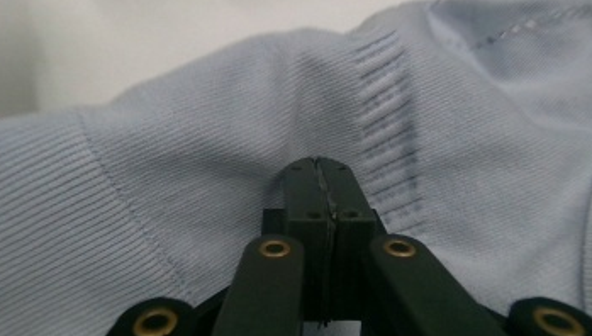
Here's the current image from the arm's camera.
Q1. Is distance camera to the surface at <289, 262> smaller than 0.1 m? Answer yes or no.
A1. Yes.

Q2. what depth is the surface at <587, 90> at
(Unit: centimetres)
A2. 19 cm.

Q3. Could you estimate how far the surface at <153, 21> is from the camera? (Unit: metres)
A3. 0.20 m.

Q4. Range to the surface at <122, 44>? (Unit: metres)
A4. 0.18 m.

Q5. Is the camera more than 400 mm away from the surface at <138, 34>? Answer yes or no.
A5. No.

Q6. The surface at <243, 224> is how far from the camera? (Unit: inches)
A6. 4 in.

